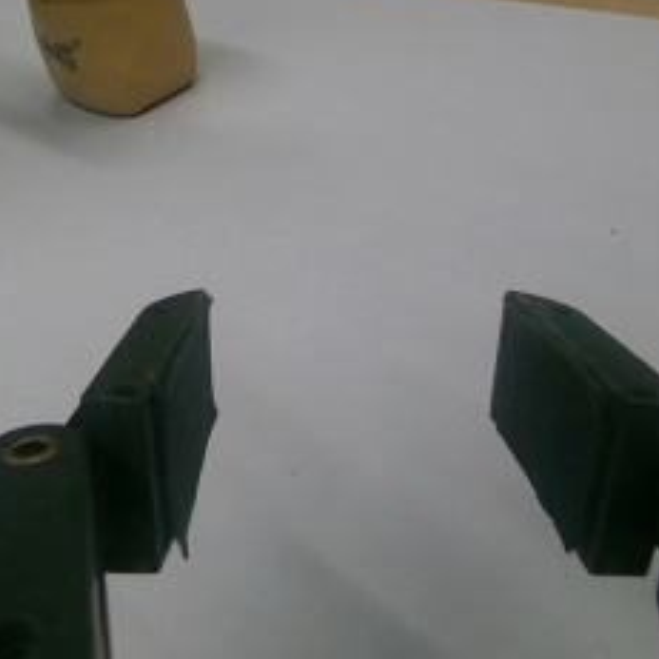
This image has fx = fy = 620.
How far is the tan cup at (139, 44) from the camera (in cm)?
30.4
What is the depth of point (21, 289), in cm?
22.8
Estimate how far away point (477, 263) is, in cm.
21.0
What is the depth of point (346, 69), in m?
0.33
